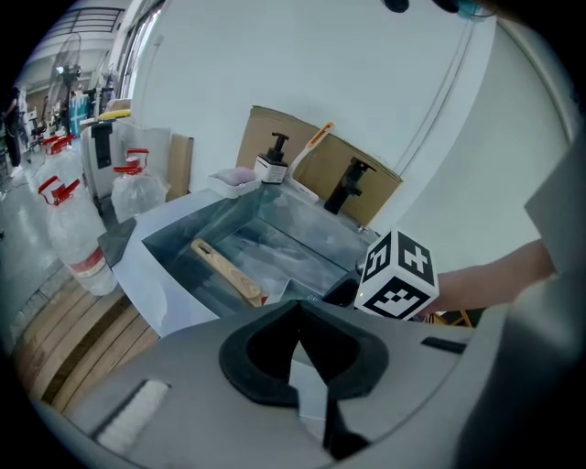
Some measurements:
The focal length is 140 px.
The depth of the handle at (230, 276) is 8.4 in.
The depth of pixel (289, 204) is 16.1 in.
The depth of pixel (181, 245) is 7.9 in.
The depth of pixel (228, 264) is 8.9 in.
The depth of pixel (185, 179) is 27.0 in.
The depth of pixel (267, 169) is 13.5 in.
